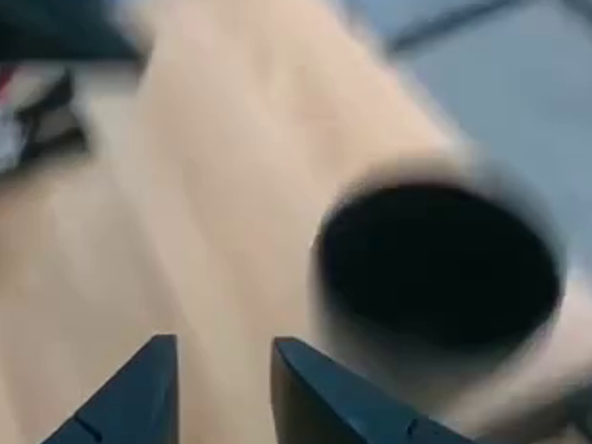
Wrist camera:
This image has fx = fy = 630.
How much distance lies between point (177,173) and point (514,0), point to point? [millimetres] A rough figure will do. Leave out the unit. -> 1763
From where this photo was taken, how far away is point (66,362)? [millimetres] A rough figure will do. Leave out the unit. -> 478
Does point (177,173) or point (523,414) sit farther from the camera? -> point (177,173)
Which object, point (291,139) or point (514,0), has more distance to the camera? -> point (514,0)
